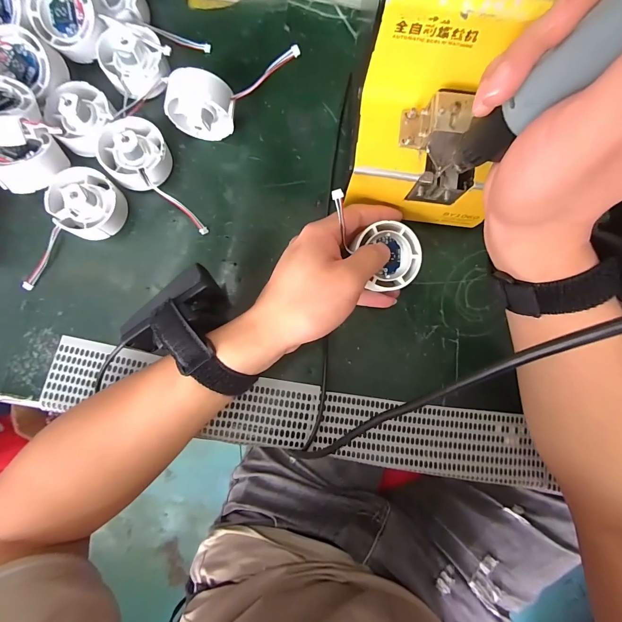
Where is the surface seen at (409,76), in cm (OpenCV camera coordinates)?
(6.5, -15.6, 21.7)

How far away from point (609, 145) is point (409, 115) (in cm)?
13.8

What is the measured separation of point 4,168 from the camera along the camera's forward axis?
0.823 feet

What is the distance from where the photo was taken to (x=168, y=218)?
29.2cm

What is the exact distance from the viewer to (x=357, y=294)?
216 mm

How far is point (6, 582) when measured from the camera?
0.188 metres

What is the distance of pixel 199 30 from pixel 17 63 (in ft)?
0.506

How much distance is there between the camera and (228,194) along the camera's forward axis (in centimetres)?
29.0

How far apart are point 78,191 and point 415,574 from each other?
53.5 cm

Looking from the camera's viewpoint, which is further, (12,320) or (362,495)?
(362,495)

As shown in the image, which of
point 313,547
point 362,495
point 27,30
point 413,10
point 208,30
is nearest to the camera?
point 413,10

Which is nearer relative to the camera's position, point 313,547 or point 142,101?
point 142,101

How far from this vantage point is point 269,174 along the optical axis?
29.5 cm

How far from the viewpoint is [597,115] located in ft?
0.339

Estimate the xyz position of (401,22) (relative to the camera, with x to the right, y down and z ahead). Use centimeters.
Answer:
(4.7, -15.2, 17.2)

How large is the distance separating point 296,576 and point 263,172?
40.4cm

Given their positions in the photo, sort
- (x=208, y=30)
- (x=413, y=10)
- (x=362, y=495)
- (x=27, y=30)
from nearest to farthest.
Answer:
(x=413, y=10) → (x=27, y=30) → (x=208, y=30) → (x=362, y=495)

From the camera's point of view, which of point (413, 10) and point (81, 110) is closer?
point (413, 10)

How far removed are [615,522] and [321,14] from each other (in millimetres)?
465

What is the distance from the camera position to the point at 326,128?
12.06 inches

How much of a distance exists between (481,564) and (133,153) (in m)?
0.590

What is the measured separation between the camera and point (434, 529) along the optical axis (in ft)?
1.459

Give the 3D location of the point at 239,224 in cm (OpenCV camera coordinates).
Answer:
(-6.2, -7.6, 28.6)
